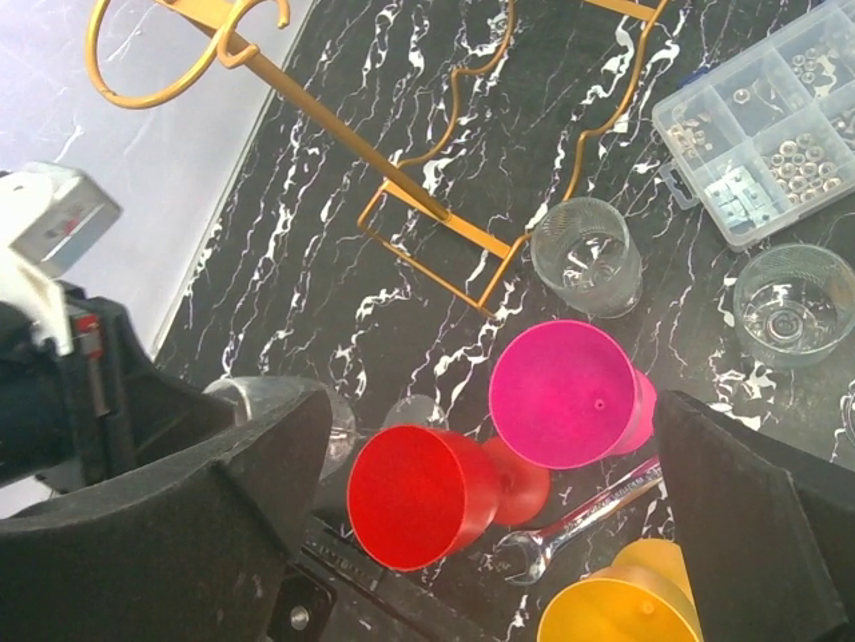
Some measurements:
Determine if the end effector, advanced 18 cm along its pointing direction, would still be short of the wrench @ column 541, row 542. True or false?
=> False.
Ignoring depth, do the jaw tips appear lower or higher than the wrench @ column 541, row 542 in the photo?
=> Higher.
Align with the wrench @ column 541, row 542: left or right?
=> Right.
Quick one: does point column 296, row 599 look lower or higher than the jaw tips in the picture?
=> Lower.
